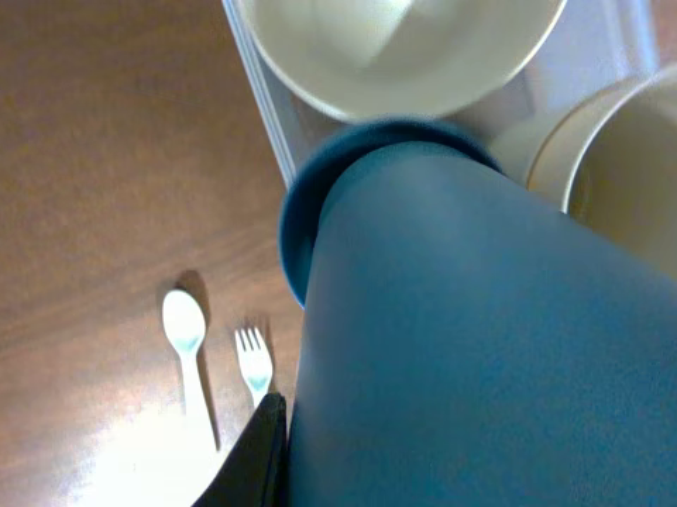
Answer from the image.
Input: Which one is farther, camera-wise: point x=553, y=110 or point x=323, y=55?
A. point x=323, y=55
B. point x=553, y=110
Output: B
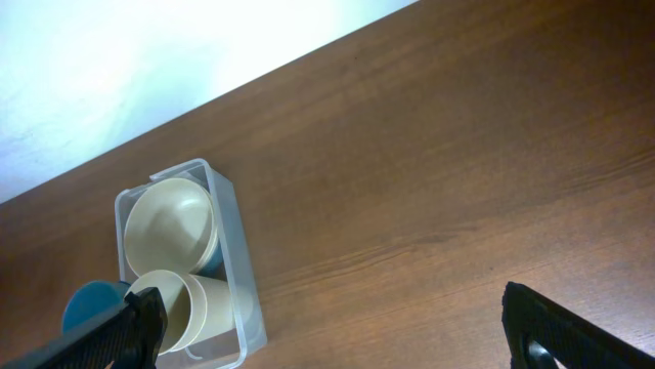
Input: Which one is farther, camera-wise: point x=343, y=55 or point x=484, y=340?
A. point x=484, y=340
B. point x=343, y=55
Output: B
